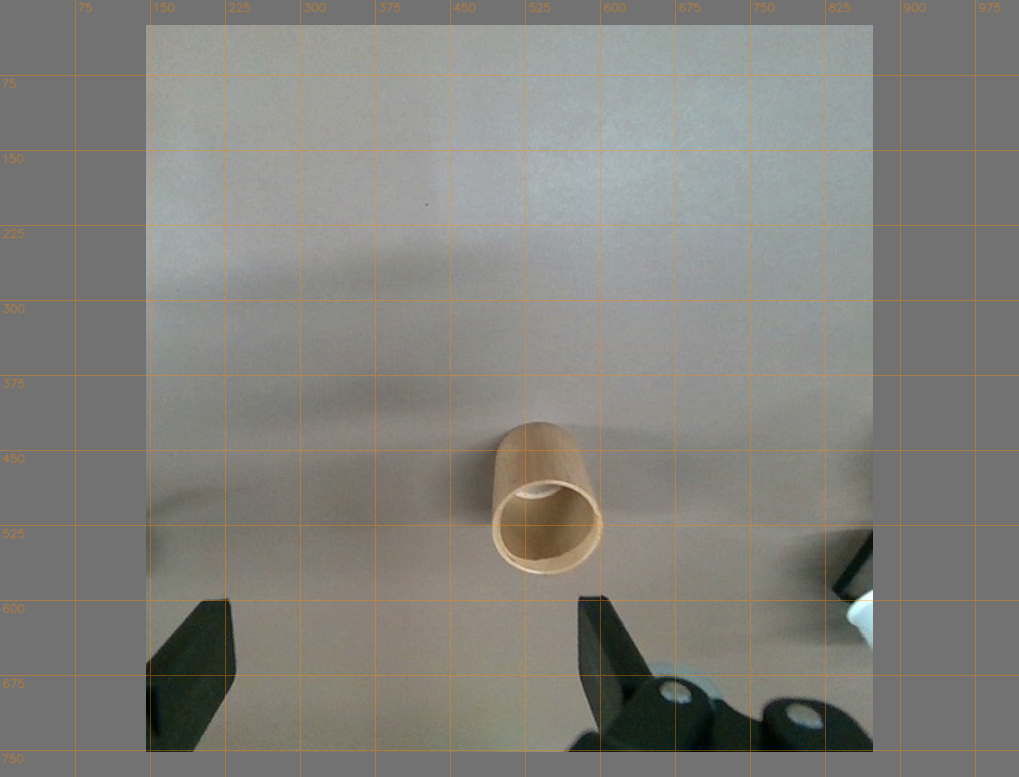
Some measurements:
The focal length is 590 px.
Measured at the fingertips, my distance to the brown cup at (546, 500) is thirty-nine centimetres.
